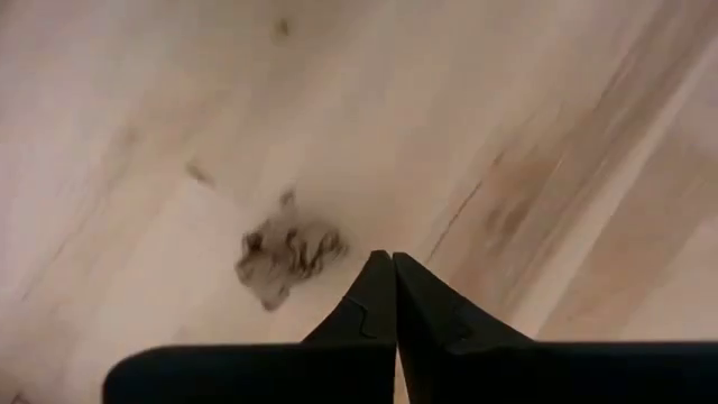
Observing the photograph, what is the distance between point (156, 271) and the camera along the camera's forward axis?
0.671ft

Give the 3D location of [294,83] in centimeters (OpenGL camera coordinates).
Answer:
(-3.8, 6.8, -20.4)

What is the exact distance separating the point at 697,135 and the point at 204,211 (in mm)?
292

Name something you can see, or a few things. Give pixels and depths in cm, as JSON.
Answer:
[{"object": "small brown wad", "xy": [290, 256], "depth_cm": 20.7}]

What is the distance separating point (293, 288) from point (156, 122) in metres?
0.12

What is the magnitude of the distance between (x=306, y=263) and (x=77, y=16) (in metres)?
0.18

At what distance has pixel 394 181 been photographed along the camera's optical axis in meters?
0.21

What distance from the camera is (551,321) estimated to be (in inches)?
8.47

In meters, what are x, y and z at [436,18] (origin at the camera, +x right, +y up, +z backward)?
(0.043, 0.106, -0.205)

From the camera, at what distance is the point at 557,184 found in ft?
0.70

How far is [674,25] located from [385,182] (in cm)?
19.3

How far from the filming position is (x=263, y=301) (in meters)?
0.21

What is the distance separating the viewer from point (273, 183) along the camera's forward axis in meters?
0.20

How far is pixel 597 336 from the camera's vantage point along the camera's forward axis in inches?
8.55

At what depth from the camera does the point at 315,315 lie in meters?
0.21
